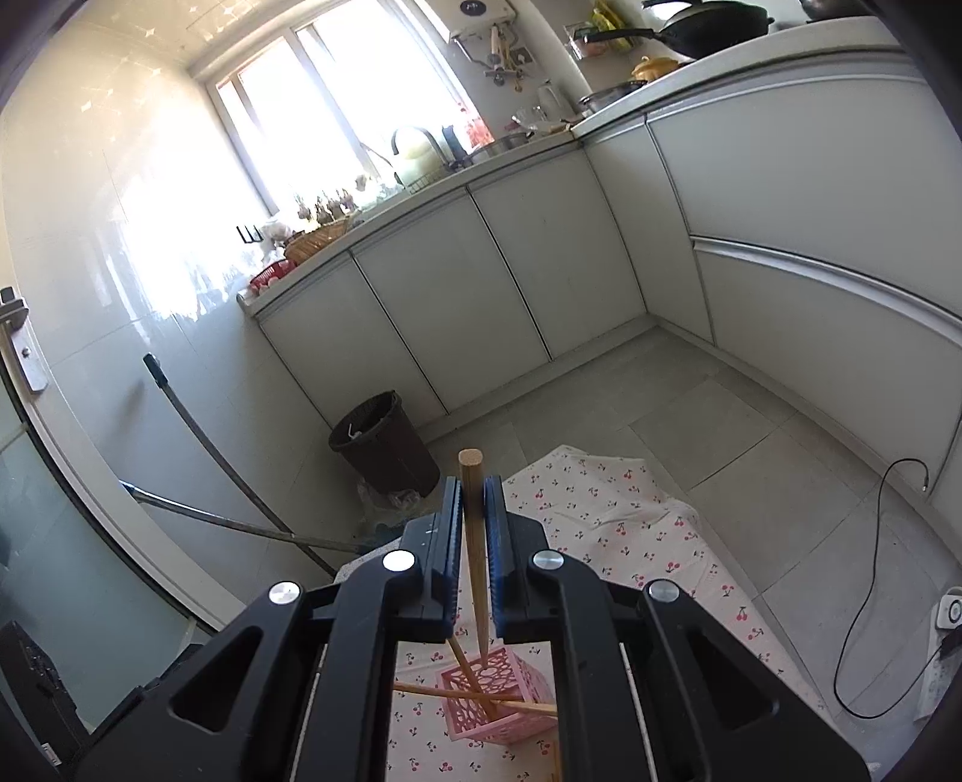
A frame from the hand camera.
[request] i need the depth for the basket at (x=315, y=240)
I need it in centimetres.
[reply] 108.2
[request] i need the depth for the dark bin
I need it in centimetres.
[reply] 101.9
[request] Any idea how wide the dark bin is (centimetres)?
[reply] 20.9
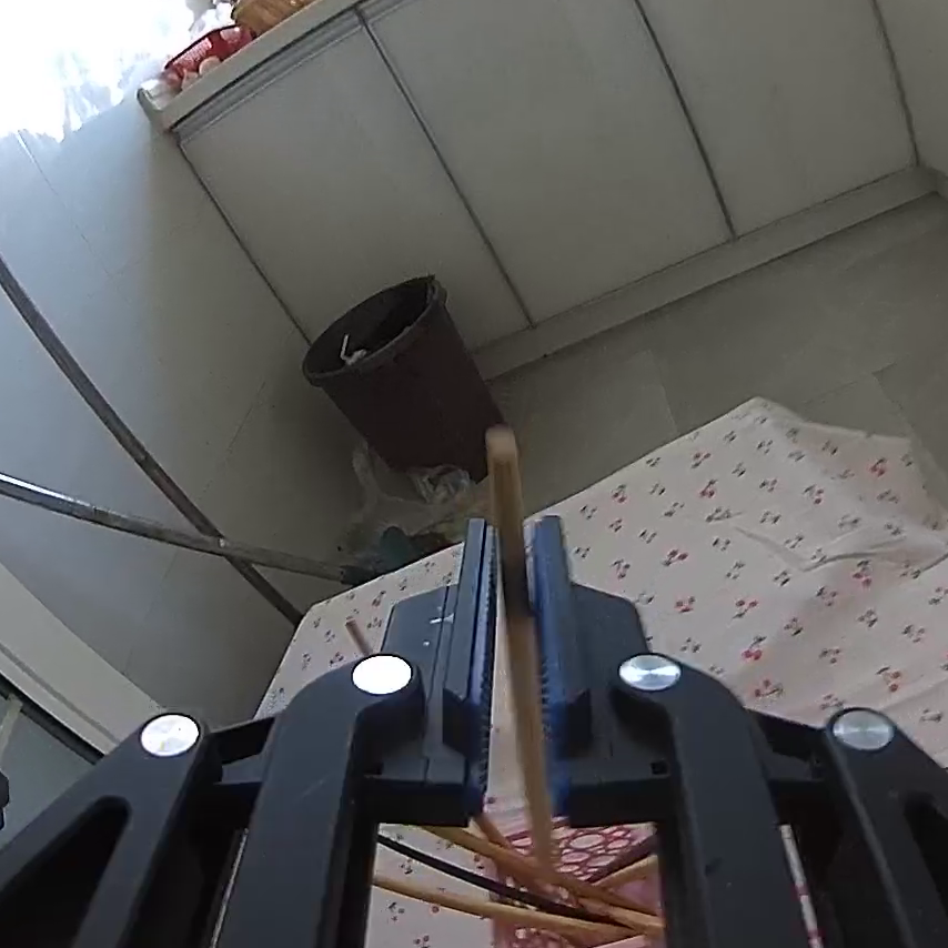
[request] i need the depth for the dark bin
I need it in centimetres.
[reply] 101.5
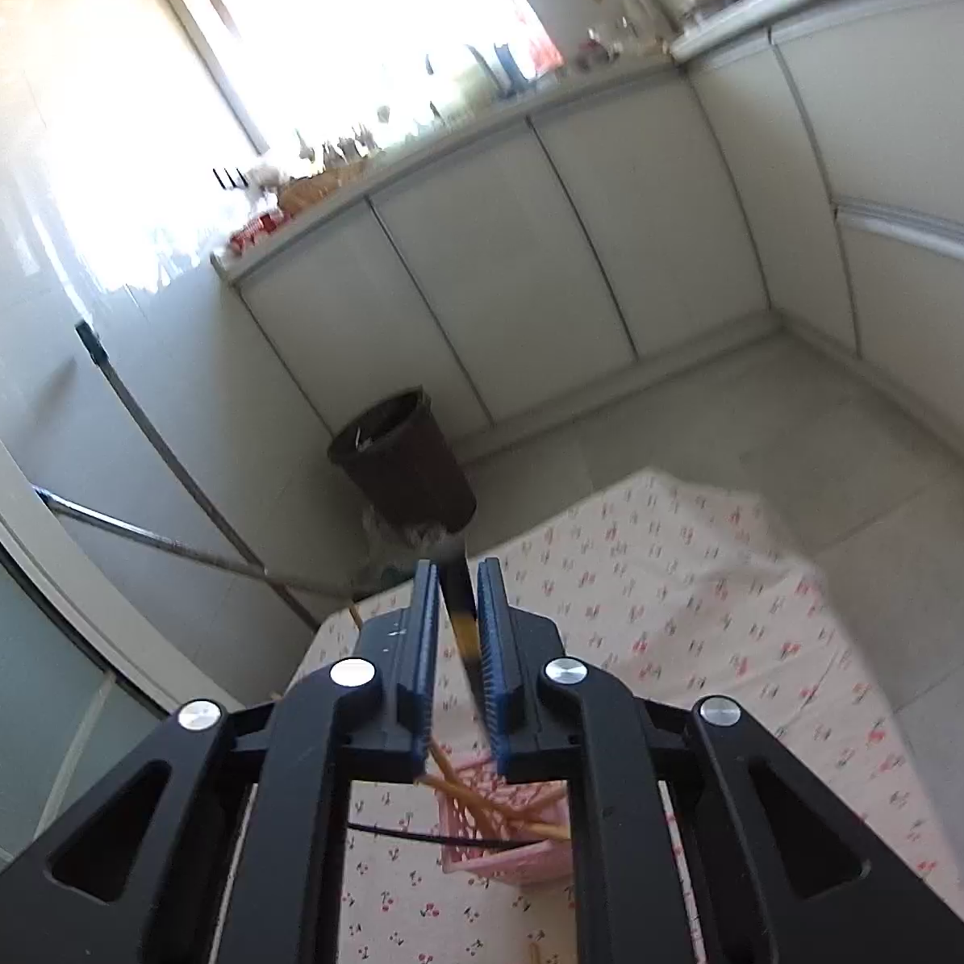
[request] i need the depth for the pink basket
I need it in centimetres.
[reply] 21.9
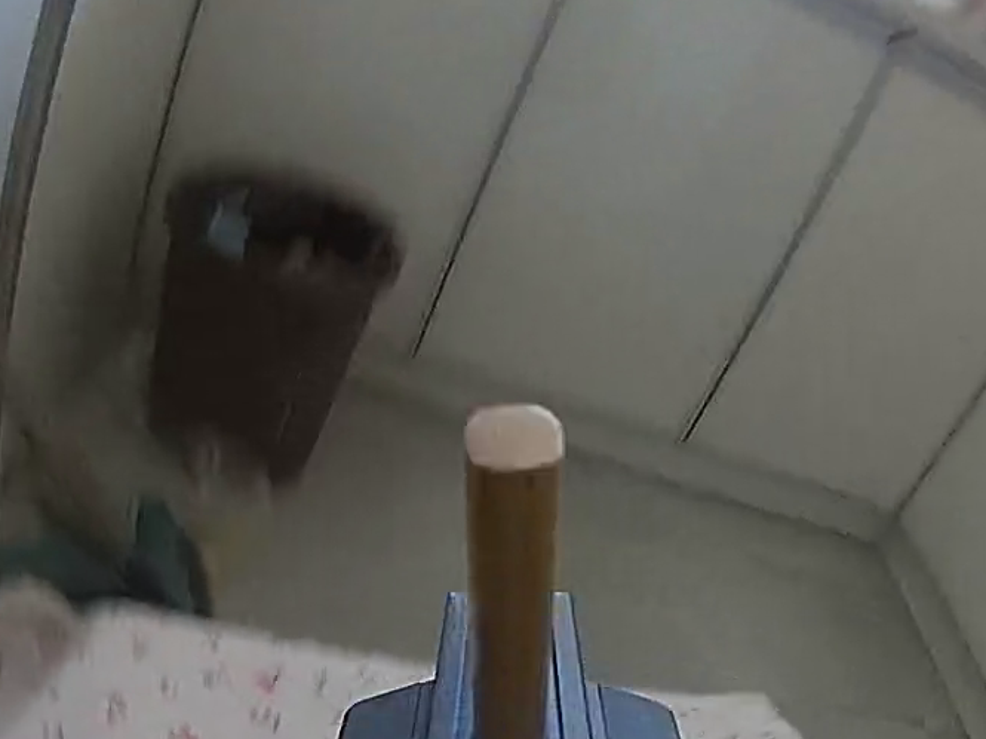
[request] i need the depth for the cherry-print cloth
I need it in centimetres.
[reply] 43.1
